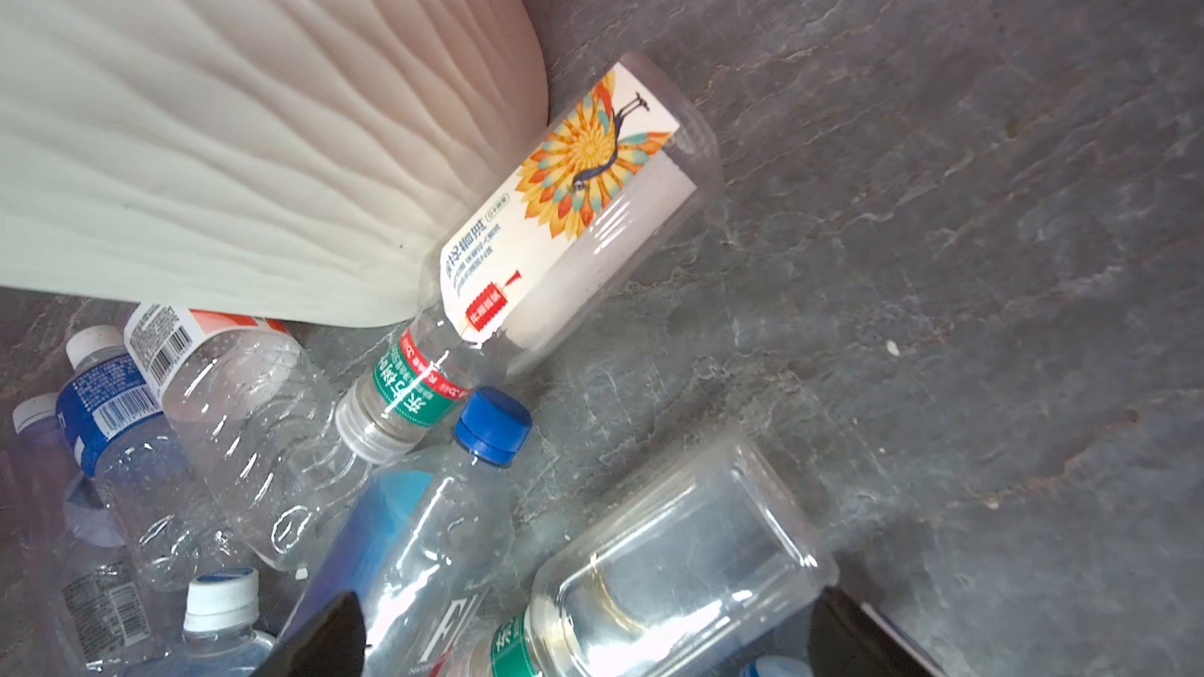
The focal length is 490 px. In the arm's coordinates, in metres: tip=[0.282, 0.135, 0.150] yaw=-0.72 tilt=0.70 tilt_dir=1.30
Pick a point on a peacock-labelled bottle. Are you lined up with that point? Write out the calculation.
Peacock-labelled bottle: at (621, 171)
Spot straight below the gripper: (658, 527)
Offset right in the picture ≈ -0.008 m
Offset up in the picture ≈ 0.120 m
Picture right, in the arm's axes = (cos(yaw), sin(yaw)) = (cos(-0.72), sin(-0.72)) = (0.752, -0.659)
Picture up, in the arm's axes = (-sin(yaw), cos(yaw)) = (0.659, 0.752)
Move = offset right × picture right + offset up × picture up = -0.008 × (0.752, -0.659) + 0.120 × (0.659, 0.752) = (0.073, 0.096) m
Target = tip + move = (0.282, 0.135) + (0.073, 0.096) = (0.355, 0.231) m
Length of the move = √(0.073² + 0.096²) = 0.121 m
Lined up (within 0.02 m)? 0.121 ≥ 0.02, so no
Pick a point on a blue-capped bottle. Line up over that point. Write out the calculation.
Blue-capped bottle: at (421, 542)
Spot straight below the gripper: (658, 527)
Offset right in the picture ≈ -0.094 m
Offset up in the picture ≈ -0.011 m
Picture right, in the arm's axes = (cos(yaw), sin(yaw)) = (cos(-0.72), sin(-0.72)) = (0.752, -0.659)
Picture up, in the arm's axes = (-sin(yaw), cos(yaw)) = (0.659, 0.752)
Move = offset right × picture right + offset up × picture up = -0.094 × (0.752, -0.659) + (-0.011) × (0.659, 0.752) = (-0.078, 0.054) m
Target = tip + move = (0.282, 0.135) + (-0.078, 0.054) = (0.204, 0.189) m
Length of the move = √((-0.078)² + 0.054²) = 0.095 m
Lined up to begin with (within 0.02 m)? 0.095 ≥ 0.02, so no
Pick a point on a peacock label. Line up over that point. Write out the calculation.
Peacock label: at (572, 177)
Spot straight below the gripper: (658, 527)
Offset right in the picture ≈ -0.028 m
Offset up in the picture ≈ 0.121 m
Picture right, in the arm's axes = (cos(yaw), sin(yaw)) = (cos(-0.72), sin(-0.72)) = (0.752, -0.659)
Picture up, in the arm's axes = (-sin(yaw), cos(yaw)) = (0.659, 0.752)
Move = offset right × picture right + offset up × picture up = -0.028 × (0.752, -0.659) + 0.121 × (0.659, 0.752) = (0.059, 0.109) m
Target = tip + move = (0.282, 0.135) + (0.059, 0.109) = (0.341, 0.244) m
Length of the move = √(0.059² + 0.109²) = 0.124 m
Lined up to begin with (within 0.02 m)? 0.124 ≥ 0.02, so no
